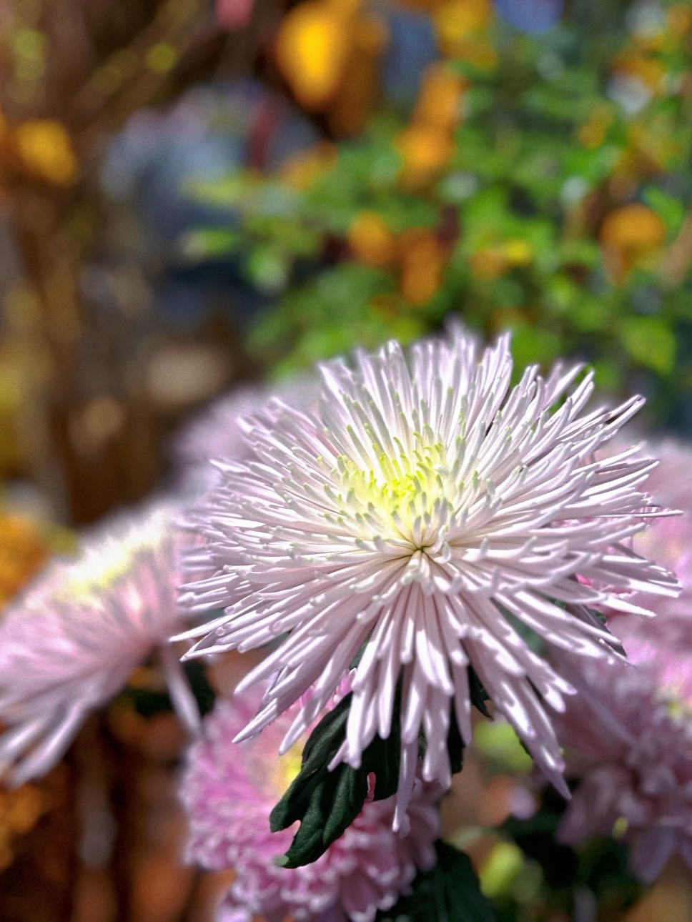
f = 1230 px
Please report the distance between the lens and the green leaf at [345, 782]. [meters] Round it.
0.31 m
Depth estimate for pixel [653, 712], please. [meters] Round it.
0.38 m
distance from camera to pixel [505, 695], in meters? Round it.
0.30 m
Can you tell how far pixel [496, 682] is from the camera, in meters? Round it.
0.30 m
